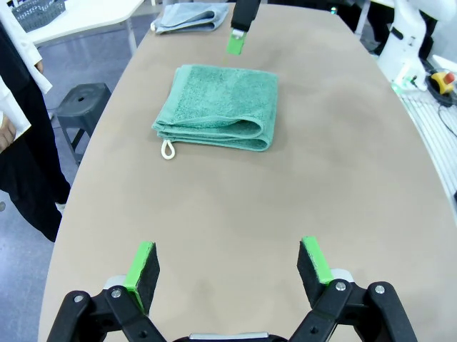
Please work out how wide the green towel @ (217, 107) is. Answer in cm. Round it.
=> 17
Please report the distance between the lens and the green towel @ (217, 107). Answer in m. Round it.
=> 0.39
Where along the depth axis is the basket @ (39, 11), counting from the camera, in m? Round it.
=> 0.74
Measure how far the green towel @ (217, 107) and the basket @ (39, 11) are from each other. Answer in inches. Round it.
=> 43
